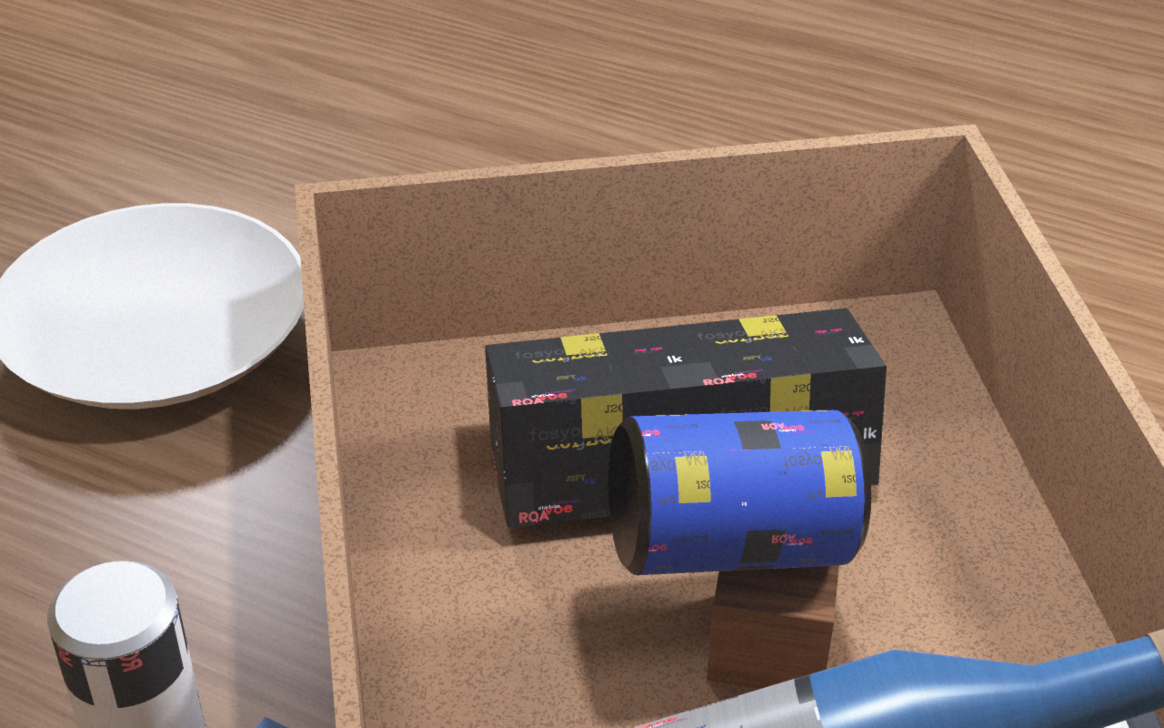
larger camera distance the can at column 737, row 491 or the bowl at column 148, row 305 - The bowl.
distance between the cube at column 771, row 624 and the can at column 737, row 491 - 81 millimetres.
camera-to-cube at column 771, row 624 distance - 816 millimetres.
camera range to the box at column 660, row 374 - 898 millimetres.
